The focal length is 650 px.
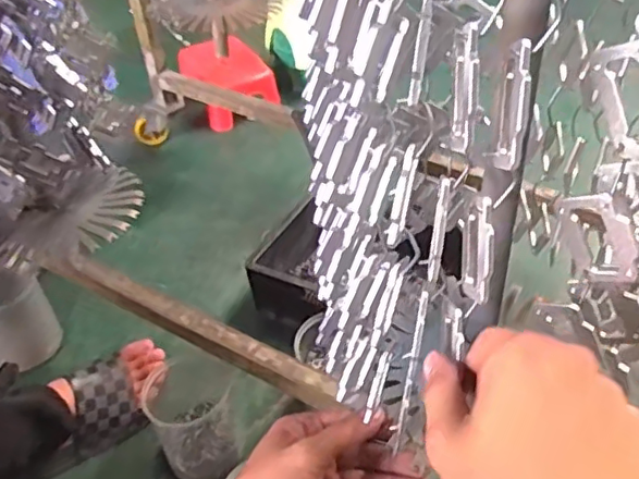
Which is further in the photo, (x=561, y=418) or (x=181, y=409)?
(x=181, y=409)

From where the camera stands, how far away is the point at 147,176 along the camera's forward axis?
1.424m

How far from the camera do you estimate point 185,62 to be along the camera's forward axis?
60.25 inches

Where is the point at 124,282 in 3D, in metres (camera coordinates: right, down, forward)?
(-0.262, 0.057, 0.924)

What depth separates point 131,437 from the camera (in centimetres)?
91.1

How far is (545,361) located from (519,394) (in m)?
0.019

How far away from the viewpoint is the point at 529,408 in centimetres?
26.1

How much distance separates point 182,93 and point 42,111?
2.437 feet

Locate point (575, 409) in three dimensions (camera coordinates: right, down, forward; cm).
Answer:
(10.7, 7.1, 26.2)

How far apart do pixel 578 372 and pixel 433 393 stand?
0.260 ft

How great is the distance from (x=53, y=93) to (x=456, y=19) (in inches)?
17.82

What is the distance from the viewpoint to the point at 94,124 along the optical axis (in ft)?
2.521

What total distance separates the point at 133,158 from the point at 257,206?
0.416m

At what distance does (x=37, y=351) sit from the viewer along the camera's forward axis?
1.030 m

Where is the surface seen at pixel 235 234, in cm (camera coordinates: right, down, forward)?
(-15.0, -1.1, 122.0)

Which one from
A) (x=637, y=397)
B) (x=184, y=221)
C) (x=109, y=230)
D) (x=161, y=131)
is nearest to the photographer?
(x=109, y=230)

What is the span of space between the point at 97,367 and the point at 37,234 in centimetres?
20.5

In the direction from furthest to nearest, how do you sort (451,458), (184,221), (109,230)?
(184,221)
(109,230)
(451,458)

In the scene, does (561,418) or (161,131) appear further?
(161,131)

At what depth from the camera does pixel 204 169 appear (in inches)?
55.58

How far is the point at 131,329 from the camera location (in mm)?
1089

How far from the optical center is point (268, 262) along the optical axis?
994mm

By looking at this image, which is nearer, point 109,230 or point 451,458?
point 451,458
